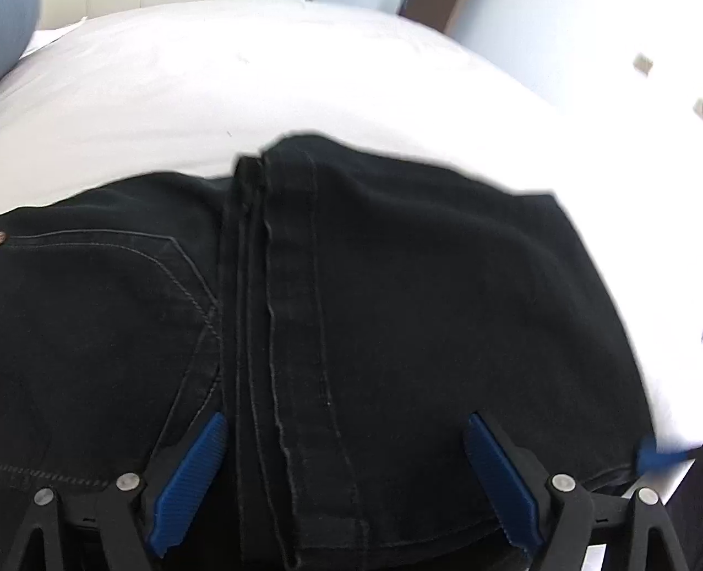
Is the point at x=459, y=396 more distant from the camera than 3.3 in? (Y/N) Y.
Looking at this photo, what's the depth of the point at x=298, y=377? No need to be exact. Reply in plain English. Roughly 5 in from the viewpoint.
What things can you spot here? I can see a folded black garment, a white bed-like surface, gripper fingers with blue pads, and a pale wall in the background.
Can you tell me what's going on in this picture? Two robot grippers with blue pads are positioned over a folded dark garment lying on a white, bed-like surface.
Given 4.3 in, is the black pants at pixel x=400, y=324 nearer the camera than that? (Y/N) N.
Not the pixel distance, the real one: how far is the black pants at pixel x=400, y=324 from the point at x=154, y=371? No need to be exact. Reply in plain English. They're about 4 in apart.
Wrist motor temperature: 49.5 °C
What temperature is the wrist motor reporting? 49.5 °C
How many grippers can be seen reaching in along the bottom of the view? Two grippers are visible along the bottom.
